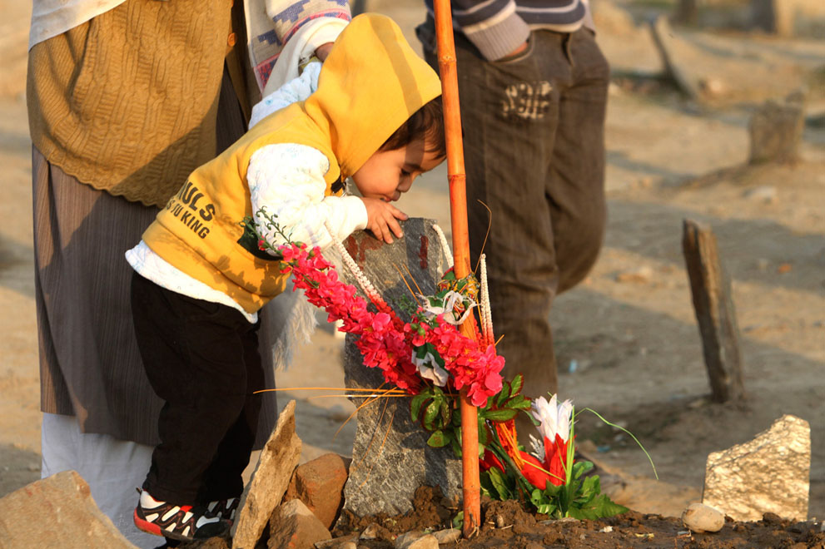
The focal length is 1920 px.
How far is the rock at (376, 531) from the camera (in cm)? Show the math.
Endpoints: (358, 537), (394, 537)
Actual size ≈ 9.0 cm
Size in the image = 394 − 358 = 36 px
Distance from the camera = focal length × actual size / size in the image = 1920 × 9.0 / 36 = 480.0 cm
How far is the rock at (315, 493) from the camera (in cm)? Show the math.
Endpoints: (349, 459), (324, 525)
Actual size ≈ 19.3 cm
Size in the image = √((349 − 324)² + (525 − 459)²) = 71 px
Distance from the camera = focal length × actual size / size in the image = 1920 × 19.3 / 71 = 521.9 cm
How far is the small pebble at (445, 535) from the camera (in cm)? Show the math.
Endpoints: (433, 535), (461, 531)
Actual size ≈ 6.9 cm
Size in the image = √((461 − 433)² + (535 − 531)²) = 28 px
Distance from the camera = focal length × actual size / size in the image = 1920 × 6.9 / 28 = 473.1 cm
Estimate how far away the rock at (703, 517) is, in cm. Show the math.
Endpoints: (681, 517), (725, 518)
Actual size ≈ 10.9 cm
Size in the image = √((725 − 681)² + (518 − 517)²) = 44 px
Distance from the camera = focal length × actual size / size in the image = 1920 × 10.9 / 44 = 475.6 cm
